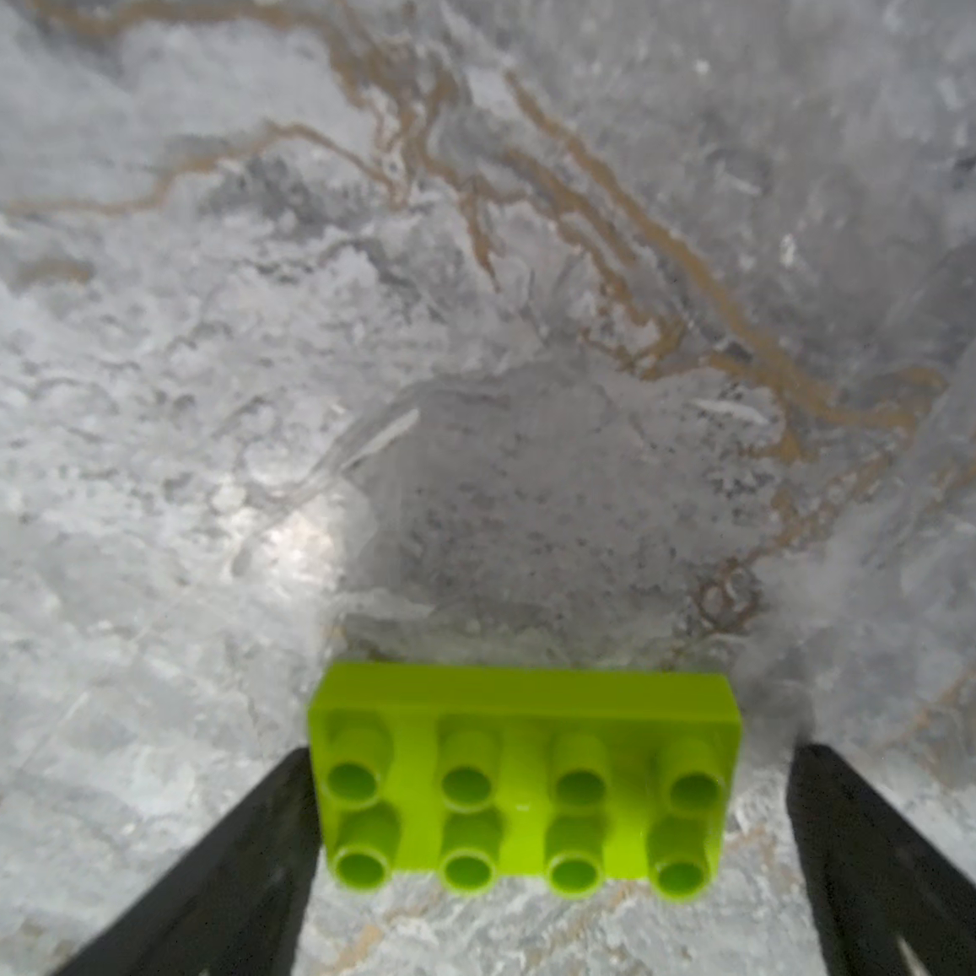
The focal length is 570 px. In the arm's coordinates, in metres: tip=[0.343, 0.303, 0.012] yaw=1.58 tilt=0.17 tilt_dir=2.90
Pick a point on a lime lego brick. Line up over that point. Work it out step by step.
Lime lego brick: pixel (525, 779)
Where the gripper would land: (568, 783)
Error right in the picture ≈ -0.007 m
Error up in the picture ≈ 0.009 m
Picture right, in the arm's axes = (cos(yaw), sin(yaw)) = (cos(1.58), sin(1.58)) = (-0.009, 1.000)
Picture up, in the arm's axes = (-sin(yaw), cos(yaw)) = (-1.000, -0.009)
Move = error right · picture right + error up · picture up = -0.007 · (-0.009, 1.000) + 0.009 · (-1.000, -0.009) = (-0.009, -0.007) m
New position = tip + move = (0.343, 0.303) + (-0.009, -0.007) = (0.334, 0.296) m
Length of the move = √((-0.009)² + (-0.007)²) = 0.011 m
Lined up before moving (within 0.02 m)? 0.011 < 0.02, so yes
